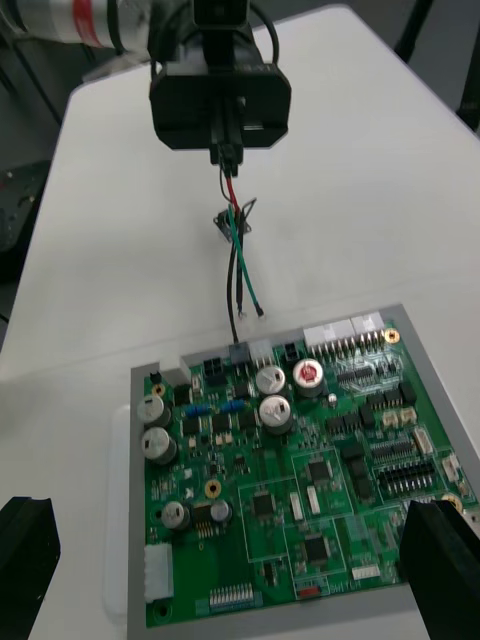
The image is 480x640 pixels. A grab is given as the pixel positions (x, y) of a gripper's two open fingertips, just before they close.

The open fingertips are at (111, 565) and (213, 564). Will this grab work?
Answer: Yes

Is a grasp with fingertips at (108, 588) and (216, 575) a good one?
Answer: Yes

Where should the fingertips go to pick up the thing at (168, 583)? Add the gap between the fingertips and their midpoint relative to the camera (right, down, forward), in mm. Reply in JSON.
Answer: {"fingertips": [[129, 576], [193, 567]], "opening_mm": 35, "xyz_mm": [-38, 130, 201]}

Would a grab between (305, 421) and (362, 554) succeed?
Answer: No

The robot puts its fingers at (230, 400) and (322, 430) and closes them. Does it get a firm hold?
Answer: Yes

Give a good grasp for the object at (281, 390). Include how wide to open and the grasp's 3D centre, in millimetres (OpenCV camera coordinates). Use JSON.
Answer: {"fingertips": [[272, 347], [282, 469]], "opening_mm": 77, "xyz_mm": [25, 49, 235]}

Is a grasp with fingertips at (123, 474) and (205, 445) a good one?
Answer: Yes

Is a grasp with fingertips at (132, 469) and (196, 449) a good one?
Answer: Yes

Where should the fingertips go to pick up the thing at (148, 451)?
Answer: [[121, 460], [205, 442]]

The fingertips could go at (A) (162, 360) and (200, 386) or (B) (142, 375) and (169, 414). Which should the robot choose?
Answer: A

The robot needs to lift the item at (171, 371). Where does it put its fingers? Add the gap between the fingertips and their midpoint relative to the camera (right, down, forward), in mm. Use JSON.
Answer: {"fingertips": [[153, 379], [204, 370]], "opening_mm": 35, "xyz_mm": [-37, 36, 260]}

